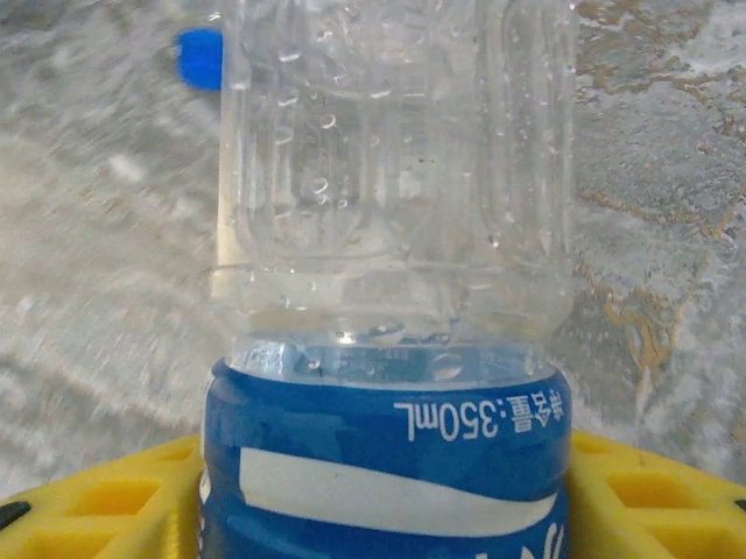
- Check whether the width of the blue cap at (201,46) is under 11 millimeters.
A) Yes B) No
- B) No
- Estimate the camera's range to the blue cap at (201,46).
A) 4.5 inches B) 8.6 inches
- B) 8.6 inches
